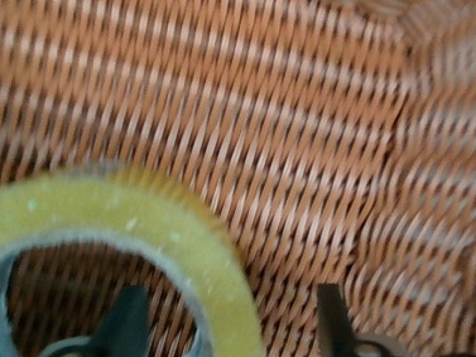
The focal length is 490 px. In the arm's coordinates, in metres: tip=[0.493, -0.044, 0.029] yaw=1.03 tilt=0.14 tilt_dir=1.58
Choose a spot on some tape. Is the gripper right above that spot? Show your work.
Tape: pixel (224, 268)
Going straight down, the gripper lands at: (231, 308)
Error right in the image ≈ -0.003 m
Error up in the image ≈ 0.020 m
Image right, in the arm's axes = (cos(yaw), sin(yaw)) = (cos(1.03), sin(1.03)) = (0.515, 0.857)
Image up, in the arm's axes = (-sin(yaw), cos(yaw)) = (-0.857, 0.515)
Move = error right · image right + error up · image up = -0.003 · (0.515, 0.857) + 0.020 · (-0.857, 0.515) = (-0.019, 0.008) m
Goal = tip + move = (0.493, -0.044) + (-0.019, 0.008) = (0.474, -0.036) m
Distance to move = √((-0.019)² + 0.008²) = 0.021 m
Lined up (within 0.02 m)? 0.021 ≥ 0.02, so no
